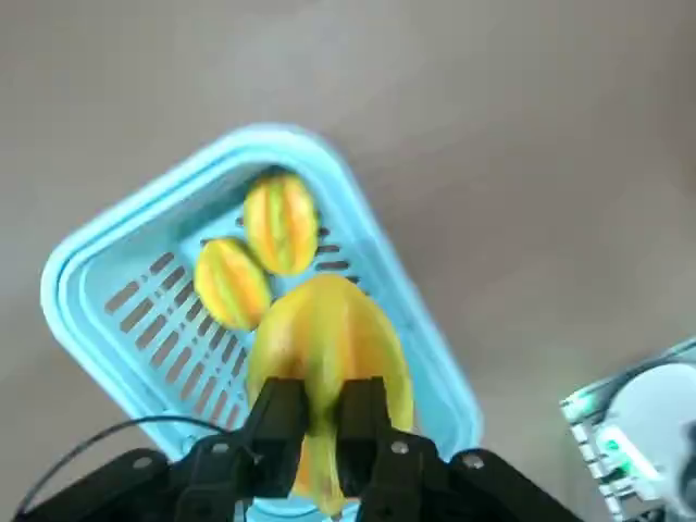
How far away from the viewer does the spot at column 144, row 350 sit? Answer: 33.9 cm
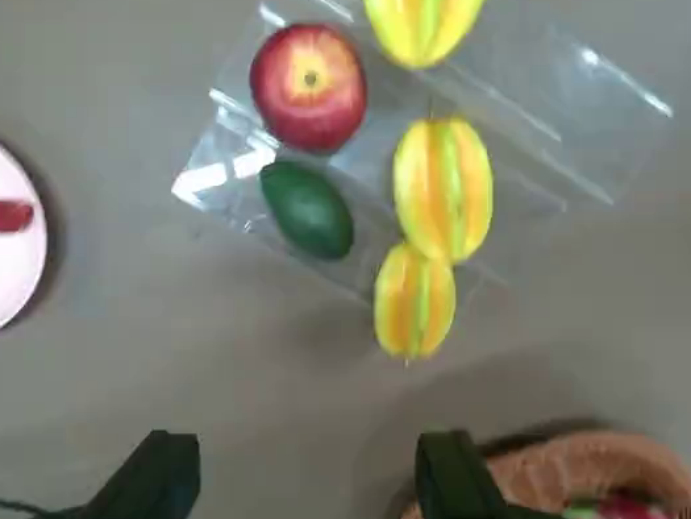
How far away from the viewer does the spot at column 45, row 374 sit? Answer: 48.0 cm
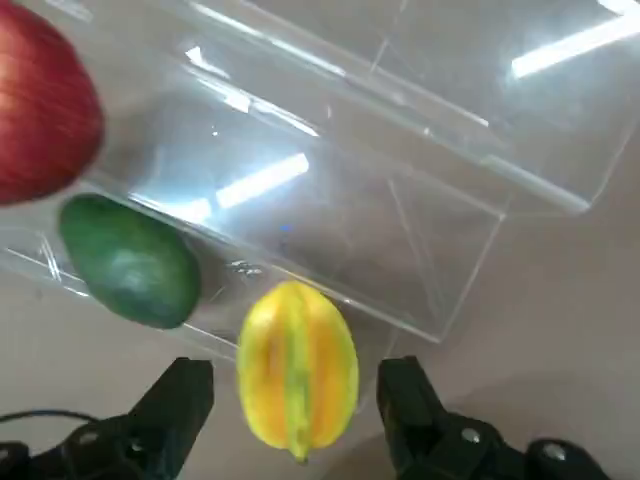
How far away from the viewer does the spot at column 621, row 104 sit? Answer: 29.6 cm
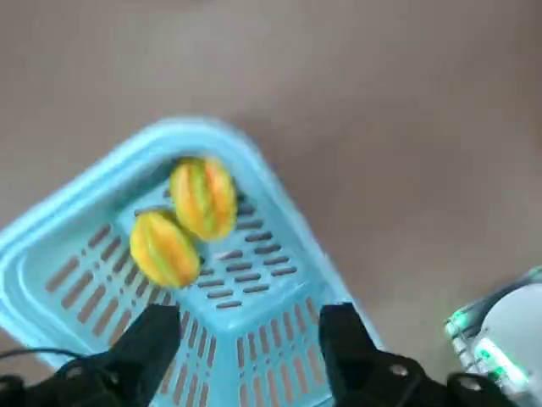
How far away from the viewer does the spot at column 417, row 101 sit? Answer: 40.3 cm
